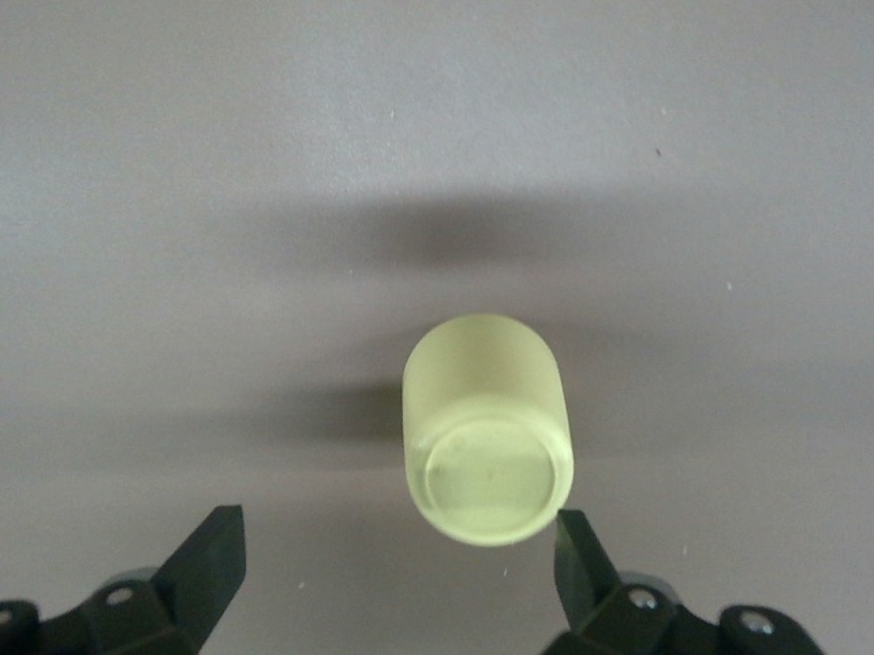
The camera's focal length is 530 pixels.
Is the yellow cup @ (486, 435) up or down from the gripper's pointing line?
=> up
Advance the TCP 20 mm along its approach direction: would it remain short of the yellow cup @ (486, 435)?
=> no
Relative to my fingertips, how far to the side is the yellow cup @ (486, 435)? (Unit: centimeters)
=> 2.6 cm right
